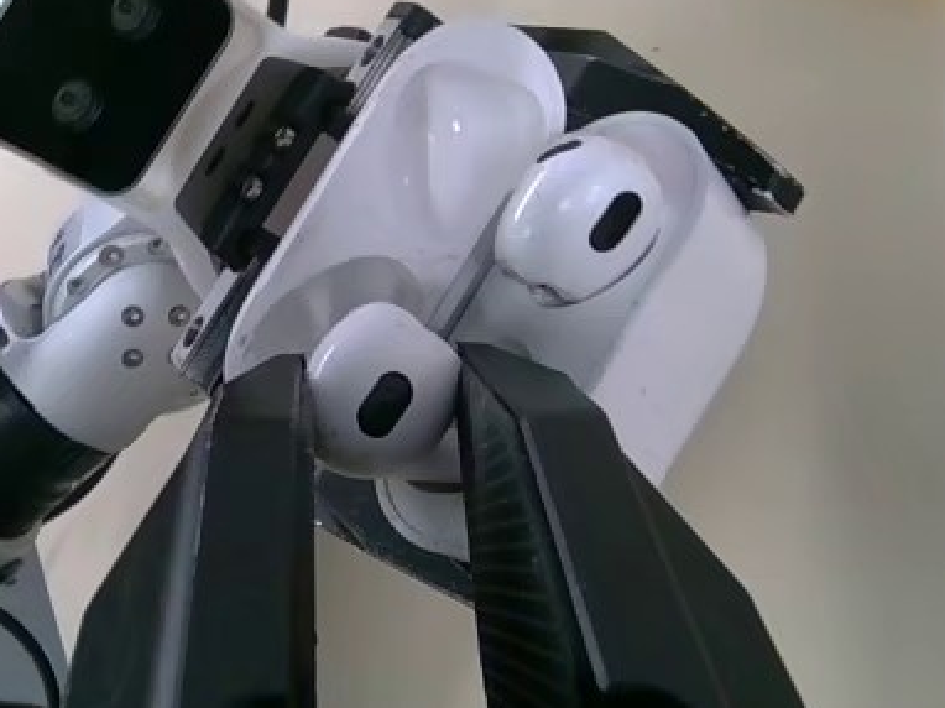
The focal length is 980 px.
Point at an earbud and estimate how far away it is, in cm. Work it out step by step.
Location: (582, 219)
Opposite edges: (528, 282), (637, 155)
Span in the image = √((637 - 528)² + (282 - 155)²) = 167 px
Real span ≈ 1.9 cm
Distance from the camera = focal length · real span / span in the image = 980 · 1.9 / 167 = 11.1 cm
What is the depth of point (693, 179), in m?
0.116
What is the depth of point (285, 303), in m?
0.129
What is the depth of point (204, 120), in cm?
17.4
